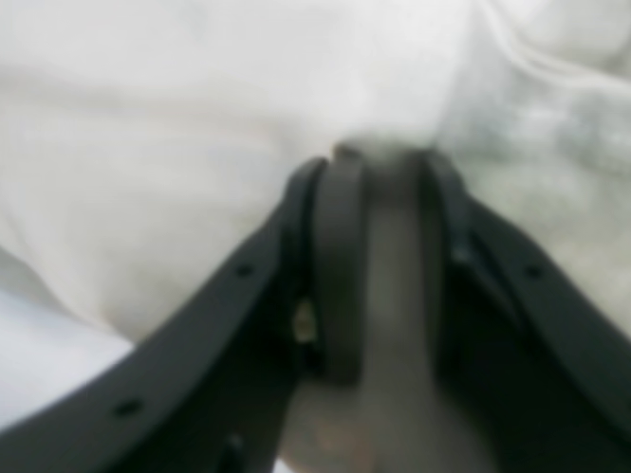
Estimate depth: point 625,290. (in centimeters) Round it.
I'd estimate 10 centimetres.

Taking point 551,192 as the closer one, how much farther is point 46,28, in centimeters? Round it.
Just about 4 centimetres.

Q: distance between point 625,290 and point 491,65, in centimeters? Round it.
Roughly 6 centimetres in a straight line.

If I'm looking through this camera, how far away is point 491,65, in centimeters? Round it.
11 centimetres, roughly.

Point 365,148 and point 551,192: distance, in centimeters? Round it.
The distance is about 4 centimetres.

